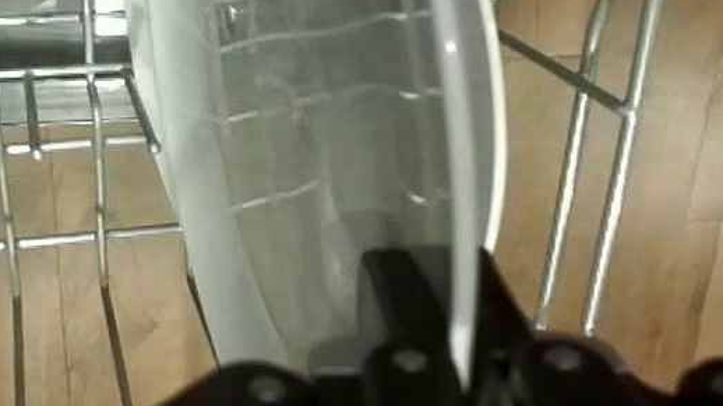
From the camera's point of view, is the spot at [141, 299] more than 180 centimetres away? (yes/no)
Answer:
No.
